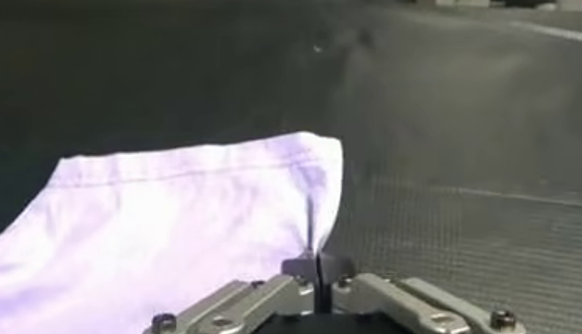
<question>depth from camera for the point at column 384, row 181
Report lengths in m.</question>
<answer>It's 0.263 m away.</answer>
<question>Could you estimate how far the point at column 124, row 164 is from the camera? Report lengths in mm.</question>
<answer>It's roughly 275 mm from the lens.</answer>
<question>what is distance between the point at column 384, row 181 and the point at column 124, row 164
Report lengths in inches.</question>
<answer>Around 5.4 in.</answer>
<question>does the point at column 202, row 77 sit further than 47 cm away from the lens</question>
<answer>no</answer>
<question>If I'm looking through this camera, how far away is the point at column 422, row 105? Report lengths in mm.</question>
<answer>About 300 mm from the camera.</answer>
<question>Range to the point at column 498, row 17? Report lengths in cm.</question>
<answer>Its depth is about 35.5 cm.</answer>
